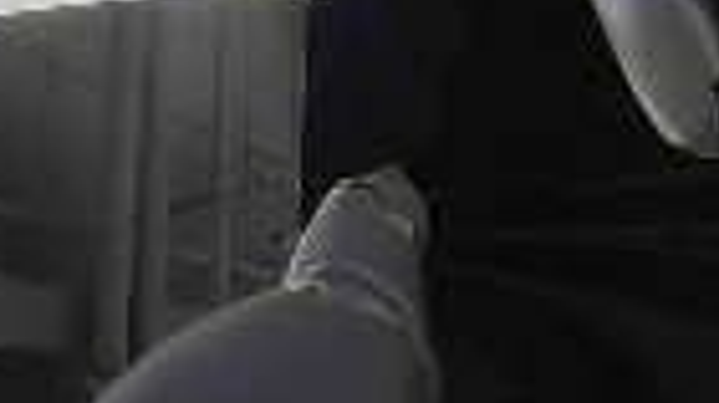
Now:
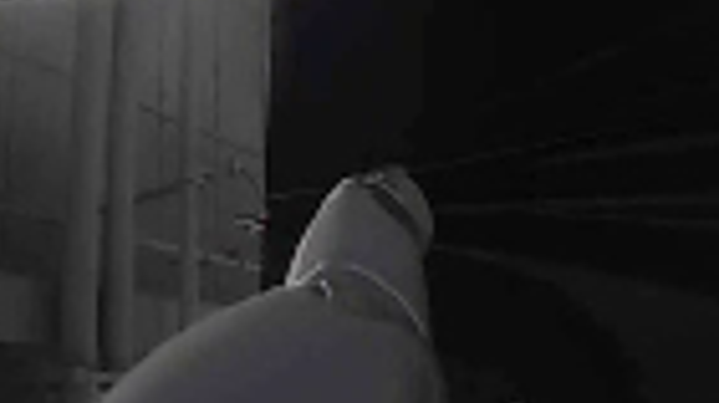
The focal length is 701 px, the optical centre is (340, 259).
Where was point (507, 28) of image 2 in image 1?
[545, 53]
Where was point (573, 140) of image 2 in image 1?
[611, 170]
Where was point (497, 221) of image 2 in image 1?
[534, 251]
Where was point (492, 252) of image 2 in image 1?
[529, 282]
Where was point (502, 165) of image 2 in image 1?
[539, 193]
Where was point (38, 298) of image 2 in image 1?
[71, 306]
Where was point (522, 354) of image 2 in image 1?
[558, 387]
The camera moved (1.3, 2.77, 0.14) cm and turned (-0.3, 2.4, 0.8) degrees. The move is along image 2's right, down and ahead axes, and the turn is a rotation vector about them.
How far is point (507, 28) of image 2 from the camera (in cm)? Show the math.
In image 1: (545, 53)
Lens distortion: too large to triangulate
Depth ~ 129.0 cm
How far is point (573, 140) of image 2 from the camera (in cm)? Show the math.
In image 1: (611, 170)
Lens distortion: too large to triangulate
Depth ~ 112.2 cm
